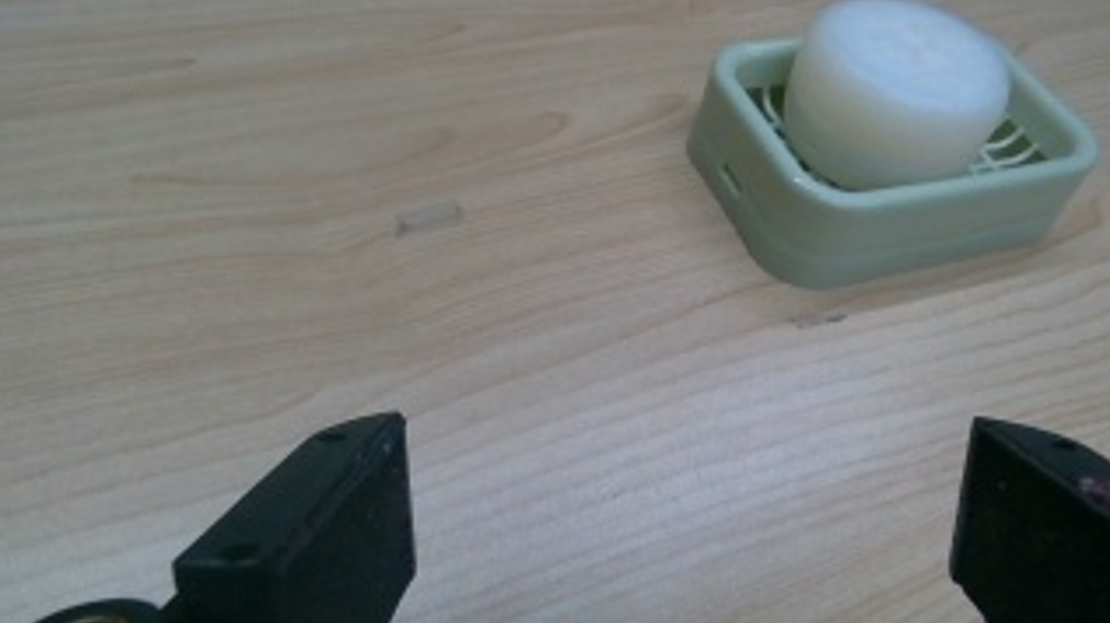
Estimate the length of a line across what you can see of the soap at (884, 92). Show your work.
True size ≈ 6.7 cm
Edge pixels: (786, 92), (1010, 92)
Apparent size = 1010 - 786 = 224 px
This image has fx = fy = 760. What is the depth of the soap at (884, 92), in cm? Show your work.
Depth = focal length · true size / apparent size = 760 · 6.7 / 224 = 22.7 cm
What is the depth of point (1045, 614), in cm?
8.1
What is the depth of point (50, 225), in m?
0.216
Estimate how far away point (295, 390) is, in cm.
19.9
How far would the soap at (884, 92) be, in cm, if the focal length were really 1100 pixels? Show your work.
Depth = focal length · true size / apparent size = 1100 · 6.7 / 224 = 32.9 cm
